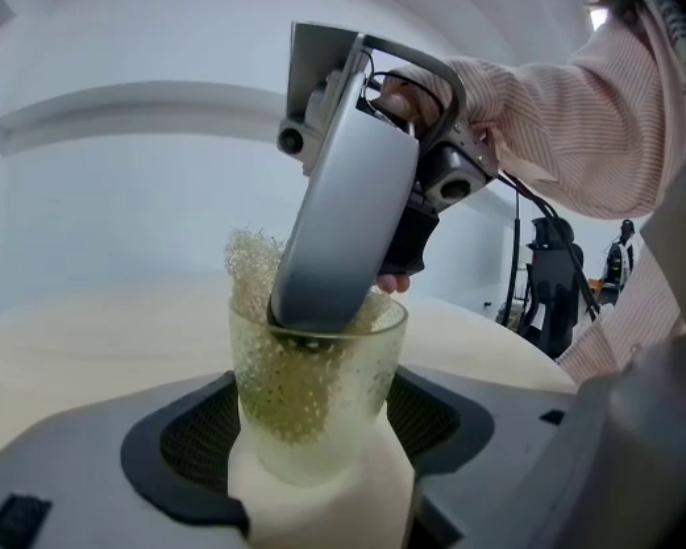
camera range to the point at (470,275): 1693 mm
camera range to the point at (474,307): 1829 mm
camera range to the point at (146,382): 122 mm
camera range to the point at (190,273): 652 mm
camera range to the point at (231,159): 673 mm
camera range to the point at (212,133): 613 mm
